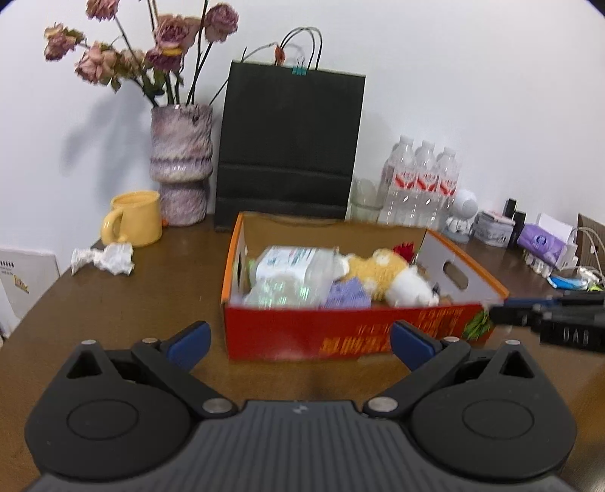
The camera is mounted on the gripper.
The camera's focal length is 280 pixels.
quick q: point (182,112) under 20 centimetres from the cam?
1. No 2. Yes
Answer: 1
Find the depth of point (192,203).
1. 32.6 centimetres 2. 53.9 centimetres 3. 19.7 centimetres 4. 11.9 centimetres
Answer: 2
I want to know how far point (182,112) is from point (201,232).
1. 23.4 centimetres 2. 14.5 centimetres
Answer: 1
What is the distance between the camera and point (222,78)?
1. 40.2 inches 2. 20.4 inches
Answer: 2
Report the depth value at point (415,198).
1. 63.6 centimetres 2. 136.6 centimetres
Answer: 1
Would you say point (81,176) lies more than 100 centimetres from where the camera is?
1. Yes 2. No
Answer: 2
